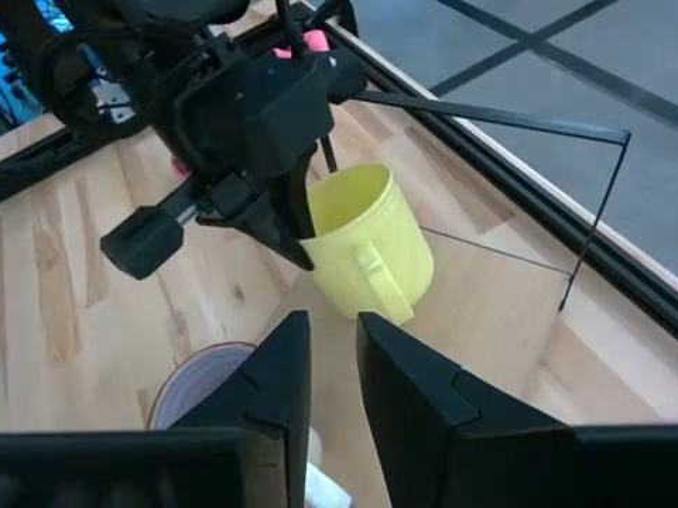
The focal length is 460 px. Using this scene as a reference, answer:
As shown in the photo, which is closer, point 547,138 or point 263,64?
point 263,64

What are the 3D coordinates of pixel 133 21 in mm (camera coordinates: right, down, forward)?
(-92, -104, 198)

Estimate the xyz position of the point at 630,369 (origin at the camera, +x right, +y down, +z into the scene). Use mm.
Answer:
(210, 83, 349)

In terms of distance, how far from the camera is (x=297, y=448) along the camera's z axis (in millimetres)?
65

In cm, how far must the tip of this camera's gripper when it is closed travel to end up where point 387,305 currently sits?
20.0

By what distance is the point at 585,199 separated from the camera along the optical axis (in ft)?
4.815

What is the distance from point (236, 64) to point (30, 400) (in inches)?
16.17

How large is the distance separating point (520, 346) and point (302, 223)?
0.178 metres

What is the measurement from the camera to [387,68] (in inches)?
23.66

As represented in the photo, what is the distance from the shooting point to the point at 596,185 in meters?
1.491

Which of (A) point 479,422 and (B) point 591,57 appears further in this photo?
(B) point 591,57

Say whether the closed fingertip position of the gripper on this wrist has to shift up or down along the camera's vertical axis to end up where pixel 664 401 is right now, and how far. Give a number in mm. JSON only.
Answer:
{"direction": "down", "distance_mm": 83}

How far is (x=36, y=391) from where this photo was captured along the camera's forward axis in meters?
0.440

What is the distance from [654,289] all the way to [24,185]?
768 millimetres

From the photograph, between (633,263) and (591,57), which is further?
(591,57)

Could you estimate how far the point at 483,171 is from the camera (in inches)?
19.11

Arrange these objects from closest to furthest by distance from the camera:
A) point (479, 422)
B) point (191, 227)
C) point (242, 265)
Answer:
point (479, 422) < point (242, 265) < point (191, 227)

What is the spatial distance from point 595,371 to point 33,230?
0.656 metres

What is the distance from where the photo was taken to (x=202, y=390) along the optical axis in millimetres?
268

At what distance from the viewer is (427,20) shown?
223.5cm

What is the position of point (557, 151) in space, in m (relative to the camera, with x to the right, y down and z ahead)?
(0.727, -0.344, 1.601)

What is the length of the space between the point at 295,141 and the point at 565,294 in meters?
0.263

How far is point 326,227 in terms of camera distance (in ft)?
1.145

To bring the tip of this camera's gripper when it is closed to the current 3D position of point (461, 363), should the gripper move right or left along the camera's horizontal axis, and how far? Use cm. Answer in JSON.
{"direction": "right", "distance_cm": 8.5}

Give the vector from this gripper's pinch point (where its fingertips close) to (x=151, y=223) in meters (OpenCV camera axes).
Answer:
(-0.094, -0.033, 0.110)

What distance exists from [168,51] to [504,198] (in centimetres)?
35.2

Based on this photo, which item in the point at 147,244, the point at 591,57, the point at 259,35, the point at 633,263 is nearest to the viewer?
the point at 147,244
